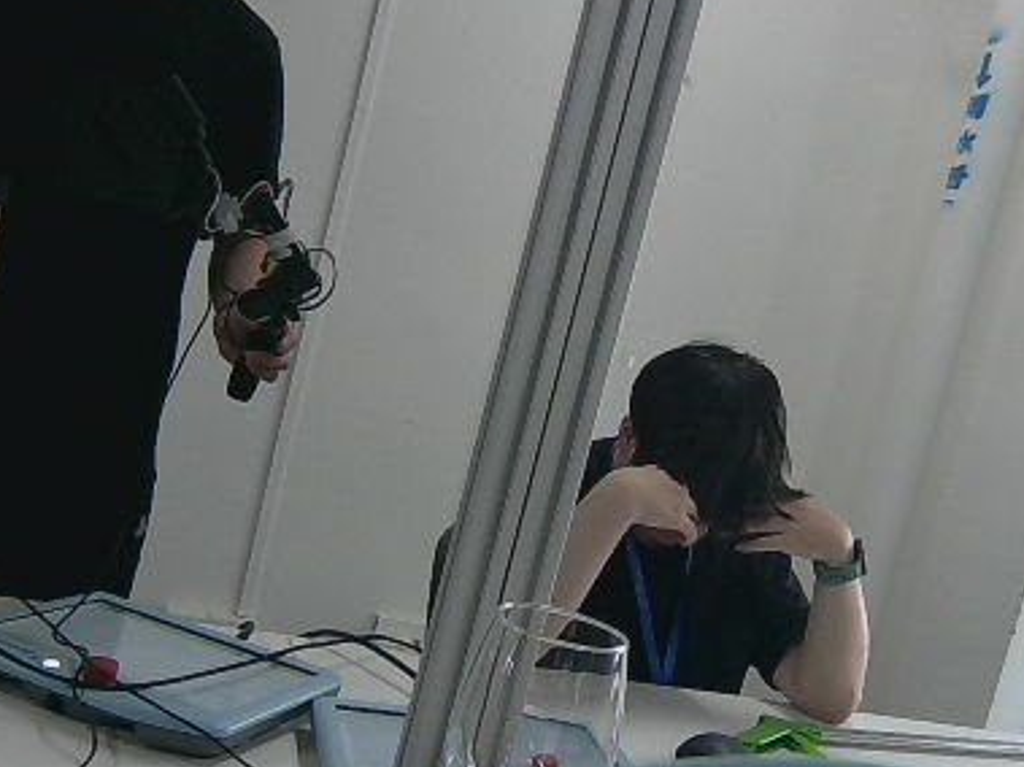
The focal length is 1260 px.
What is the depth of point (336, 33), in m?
2.45
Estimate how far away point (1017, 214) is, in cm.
266.2
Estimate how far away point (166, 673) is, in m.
1.12
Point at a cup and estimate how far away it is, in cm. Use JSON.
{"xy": [536, 717], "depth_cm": 54.3}
